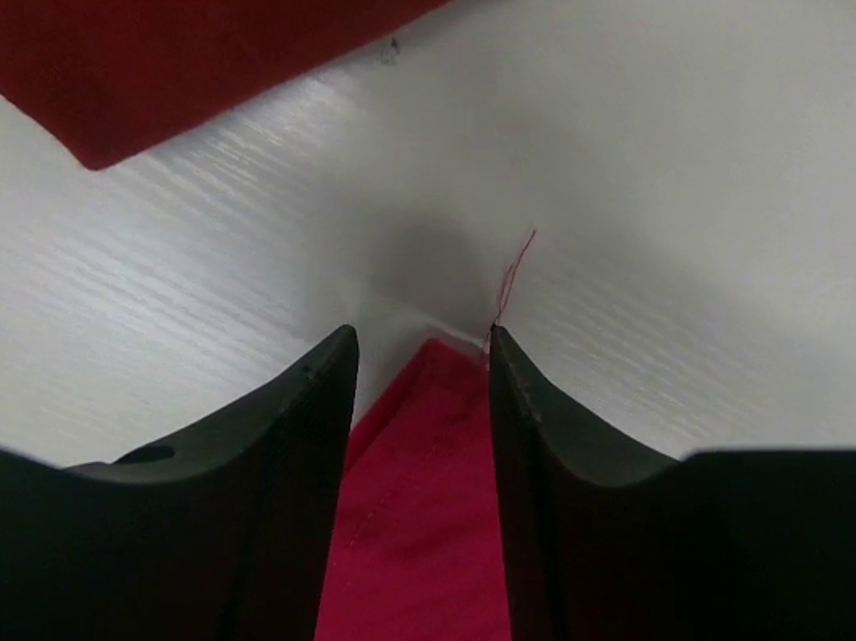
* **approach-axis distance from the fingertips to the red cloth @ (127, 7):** 0.006m
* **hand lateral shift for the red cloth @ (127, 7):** 0.041m to the left
